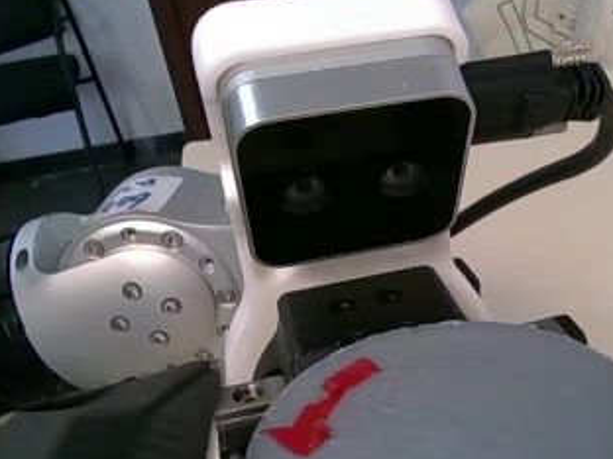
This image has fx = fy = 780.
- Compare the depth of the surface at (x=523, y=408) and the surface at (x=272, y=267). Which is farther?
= surface at (x=272, y=267)
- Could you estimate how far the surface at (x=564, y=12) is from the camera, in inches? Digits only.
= 54.9
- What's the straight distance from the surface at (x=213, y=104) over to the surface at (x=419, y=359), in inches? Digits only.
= 2.5
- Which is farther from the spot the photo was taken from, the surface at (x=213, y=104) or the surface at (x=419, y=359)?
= surface at (x=213, y=104)
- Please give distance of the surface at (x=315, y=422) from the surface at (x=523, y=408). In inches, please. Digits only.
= 0.9
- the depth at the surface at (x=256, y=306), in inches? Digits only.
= 6.6
